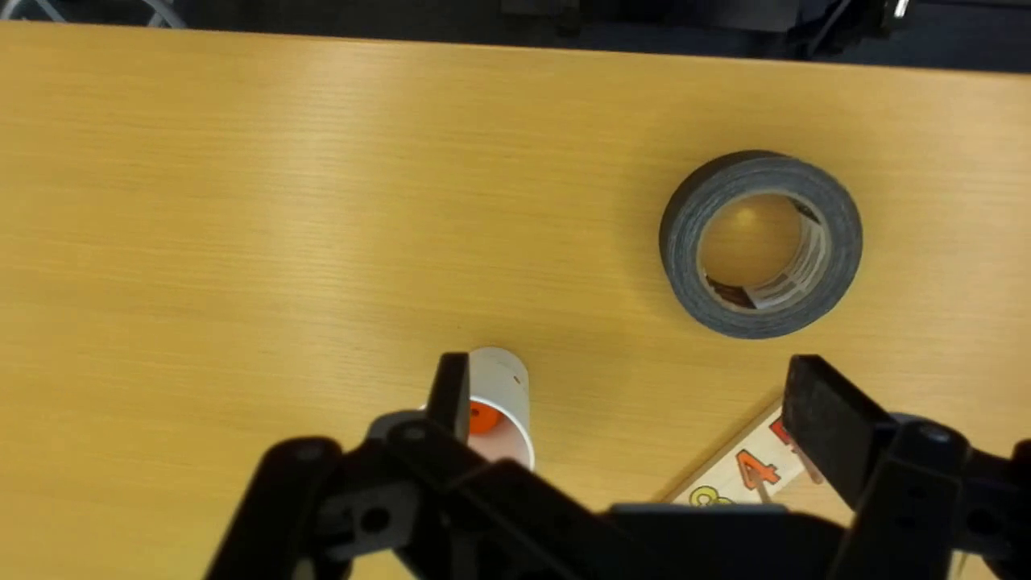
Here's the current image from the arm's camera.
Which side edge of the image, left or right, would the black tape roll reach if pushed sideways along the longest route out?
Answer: Left.
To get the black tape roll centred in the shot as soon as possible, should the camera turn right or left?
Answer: Right.
